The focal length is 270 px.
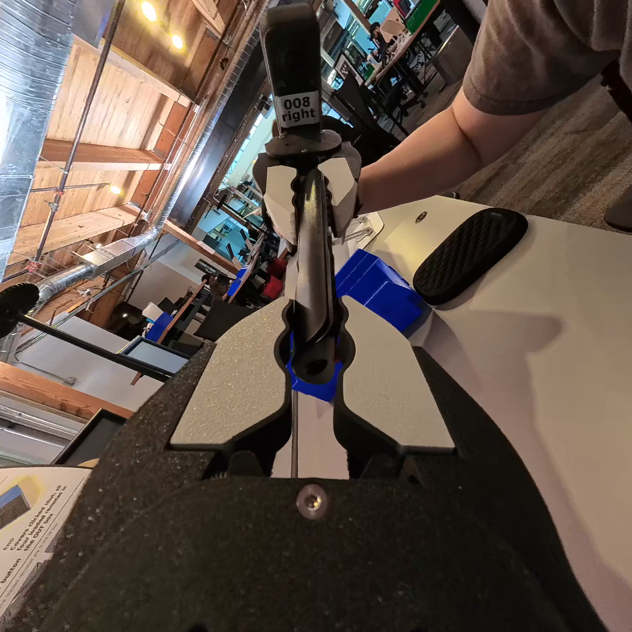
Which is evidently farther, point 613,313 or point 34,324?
point 34,324

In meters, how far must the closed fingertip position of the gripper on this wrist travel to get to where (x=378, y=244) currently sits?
0.791

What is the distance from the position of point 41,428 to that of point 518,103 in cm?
527.9

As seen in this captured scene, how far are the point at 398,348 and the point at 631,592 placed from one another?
249 mm

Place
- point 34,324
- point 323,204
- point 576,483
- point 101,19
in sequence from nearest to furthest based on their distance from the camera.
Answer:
1. point 323,204
2. point 576,483
3. point 34,324
4. point 101,19

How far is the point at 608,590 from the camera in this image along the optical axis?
17.5cm

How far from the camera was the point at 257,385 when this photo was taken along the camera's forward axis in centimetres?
7.8

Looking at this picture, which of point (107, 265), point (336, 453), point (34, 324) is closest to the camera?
point (336, 453)

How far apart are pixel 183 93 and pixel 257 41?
1.602 meters

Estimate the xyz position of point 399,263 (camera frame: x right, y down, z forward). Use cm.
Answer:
(20.0, -12.5, 63.7)

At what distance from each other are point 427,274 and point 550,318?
0.705 ft

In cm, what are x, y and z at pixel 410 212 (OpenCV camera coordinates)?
(26.3, -28.8, 73.4)

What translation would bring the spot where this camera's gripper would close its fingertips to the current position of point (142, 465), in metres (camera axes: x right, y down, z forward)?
(-0.037, 0.041, -0.086)

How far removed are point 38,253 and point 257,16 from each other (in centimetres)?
480.2

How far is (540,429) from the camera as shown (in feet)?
0.818

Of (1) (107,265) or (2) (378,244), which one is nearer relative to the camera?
(2) (378,244)

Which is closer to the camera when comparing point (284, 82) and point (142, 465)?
point (142, 465)

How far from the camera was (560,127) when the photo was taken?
144.0 cm

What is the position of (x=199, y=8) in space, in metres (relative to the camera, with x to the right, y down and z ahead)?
(-1.644, -4.364, 3.758)

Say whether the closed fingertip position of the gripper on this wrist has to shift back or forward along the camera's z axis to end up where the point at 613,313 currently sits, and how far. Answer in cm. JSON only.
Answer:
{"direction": "forward", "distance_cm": 10.9}

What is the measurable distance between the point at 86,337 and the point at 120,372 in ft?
3.136

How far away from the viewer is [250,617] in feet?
0.122

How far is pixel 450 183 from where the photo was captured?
1.278 ft

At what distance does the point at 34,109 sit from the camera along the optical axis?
177.3 cm

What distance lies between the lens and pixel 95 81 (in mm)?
2448

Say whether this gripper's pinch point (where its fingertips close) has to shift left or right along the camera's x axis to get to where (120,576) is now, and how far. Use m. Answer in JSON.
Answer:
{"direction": "left", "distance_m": 0.029}

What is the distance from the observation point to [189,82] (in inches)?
185.09
